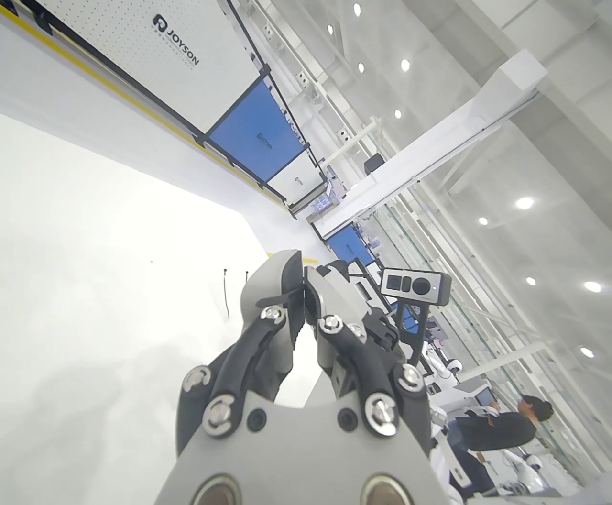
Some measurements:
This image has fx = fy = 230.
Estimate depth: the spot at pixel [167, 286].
0.35 m
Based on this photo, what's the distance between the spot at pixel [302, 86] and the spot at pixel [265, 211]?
3.82 m
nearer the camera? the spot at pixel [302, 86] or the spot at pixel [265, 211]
the spot at pixel [265, 211]
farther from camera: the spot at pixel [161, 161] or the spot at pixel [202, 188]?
the spot at pixel [202, 188]
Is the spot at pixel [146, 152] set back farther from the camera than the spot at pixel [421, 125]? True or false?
false
